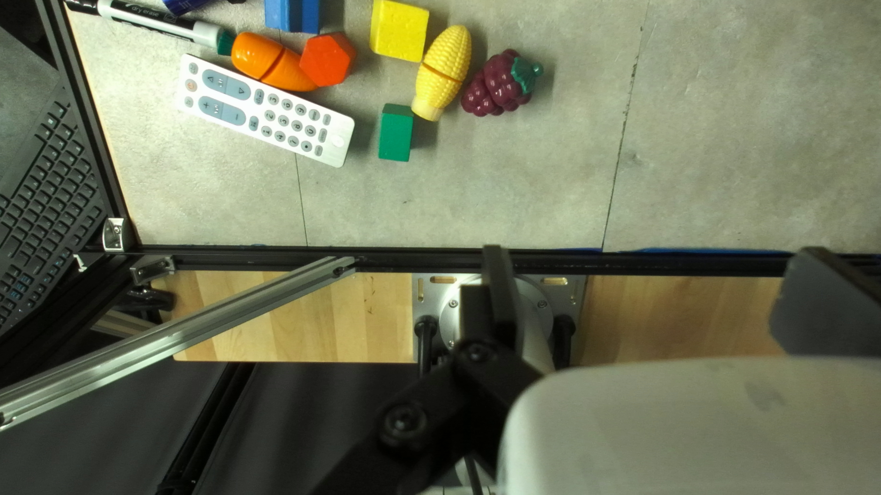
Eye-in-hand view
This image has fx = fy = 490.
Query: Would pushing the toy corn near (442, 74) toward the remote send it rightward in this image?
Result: no
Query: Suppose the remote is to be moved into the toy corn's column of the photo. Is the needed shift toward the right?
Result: yes
